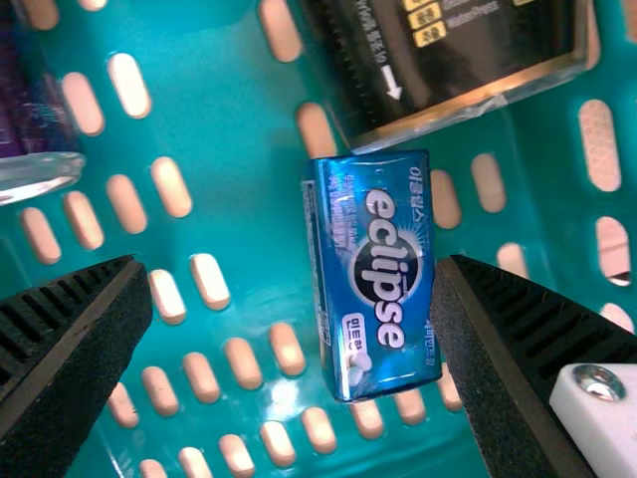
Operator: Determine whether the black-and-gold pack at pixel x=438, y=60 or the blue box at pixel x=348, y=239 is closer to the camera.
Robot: It's the black-and-gold pack.
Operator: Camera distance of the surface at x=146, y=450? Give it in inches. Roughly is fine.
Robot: Somewhere near 6 inches.
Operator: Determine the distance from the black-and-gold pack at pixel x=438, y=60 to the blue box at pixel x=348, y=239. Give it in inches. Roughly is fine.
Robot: Straight line: 2 inches.
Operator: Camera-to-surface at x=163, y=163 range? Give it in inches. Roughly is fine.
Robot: Close to 6 inches.
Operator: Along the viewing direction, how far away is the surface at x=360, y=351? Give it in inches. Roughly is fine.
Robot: Depth: 5 inches.
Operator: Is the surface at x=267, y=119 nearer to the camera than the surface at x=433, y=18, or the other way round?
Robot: It looks like the surface at x=433, y=18 is nearer.
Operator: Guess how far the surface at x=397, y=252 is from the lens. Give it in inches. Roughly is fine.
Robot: 5 inches, roughly.
